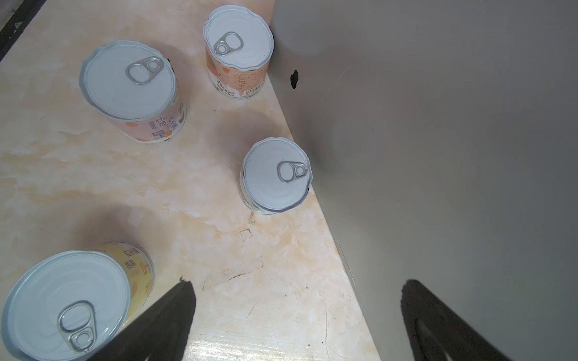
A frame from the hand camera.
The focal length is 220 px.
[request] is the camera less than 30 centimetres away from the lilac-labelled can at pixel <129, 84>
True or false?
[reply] True
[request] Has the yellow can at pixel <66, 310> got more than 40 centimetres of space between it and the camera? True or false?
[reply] False
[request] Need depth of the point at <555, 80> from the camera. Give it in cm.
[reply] 7.3
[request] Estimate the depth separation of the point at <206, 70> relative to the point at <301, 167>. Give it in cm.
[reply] 4.8
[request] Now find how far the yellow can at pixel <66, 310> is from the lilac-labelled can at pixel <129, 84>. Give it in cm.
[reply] 17.3
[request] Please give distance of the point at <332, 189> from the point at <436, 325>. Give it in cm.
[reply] 17.7
